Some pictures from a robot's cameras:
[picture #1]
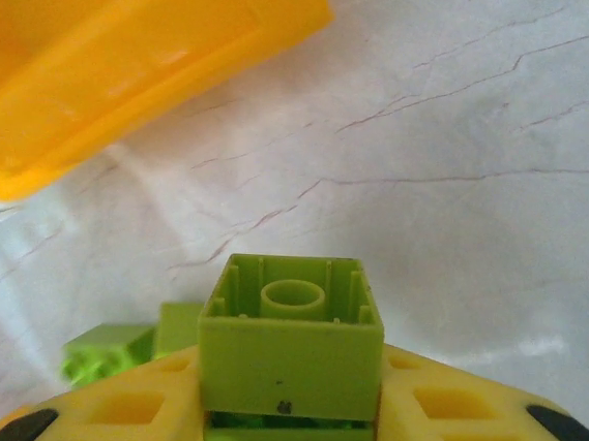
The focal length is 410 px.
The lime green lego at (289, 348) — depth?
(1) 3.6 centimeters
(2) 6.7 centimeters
(2)
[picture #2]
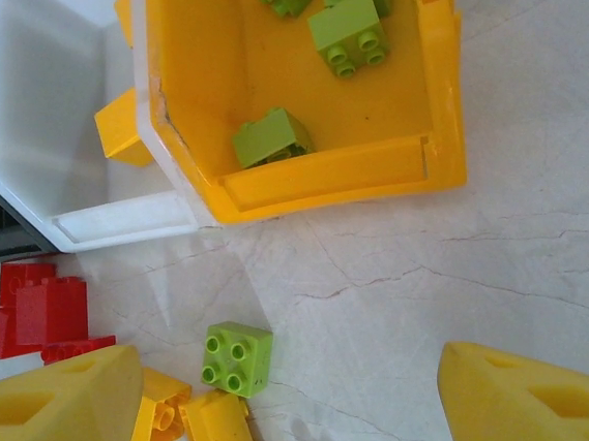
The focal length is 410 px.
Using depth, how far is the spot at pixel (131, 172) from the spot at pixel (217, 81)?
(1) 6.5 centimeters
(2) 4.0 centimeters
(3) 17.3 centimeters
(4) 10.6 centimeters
(4)
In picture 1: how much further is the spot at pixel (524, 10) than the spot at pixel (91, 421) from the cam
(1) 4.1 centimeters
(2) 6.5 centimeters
(1)
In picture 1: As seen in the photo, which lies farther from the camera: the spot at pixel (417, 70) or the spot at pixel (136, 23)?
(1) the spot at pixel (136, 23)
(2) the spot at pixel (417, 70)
(2)
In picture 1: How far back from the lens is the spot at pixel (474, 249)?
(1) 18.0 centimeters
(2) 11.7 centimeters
(2)
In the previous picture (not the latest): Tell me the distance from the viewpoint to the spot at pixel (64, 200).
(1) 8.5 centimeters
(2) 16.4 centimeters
(2)
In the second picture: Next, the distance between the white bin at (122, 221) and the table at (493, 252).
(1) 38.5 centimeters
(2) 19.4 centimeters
(2)
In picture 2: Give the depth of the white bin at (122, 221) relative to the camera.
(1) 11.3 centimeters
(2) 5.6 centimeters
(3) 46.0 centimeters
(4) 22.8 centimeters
(4)
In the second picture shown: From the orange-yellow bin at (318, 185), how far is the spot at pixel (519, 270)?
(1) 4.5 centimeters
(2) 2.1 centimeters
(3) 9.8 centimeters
(3)
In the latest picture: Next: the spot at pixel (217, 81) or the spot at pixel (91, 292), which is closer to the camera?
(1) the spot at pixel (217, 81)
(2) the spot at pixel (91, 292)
(1)
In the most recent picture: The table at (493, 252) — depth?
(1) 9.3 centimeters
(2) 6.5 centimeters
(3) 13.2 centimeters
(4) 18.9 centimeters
(4)
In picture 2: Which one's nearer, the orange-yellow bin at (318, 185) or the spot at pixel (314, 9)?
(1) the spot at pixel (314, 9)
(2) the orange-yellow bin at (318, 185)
(2)
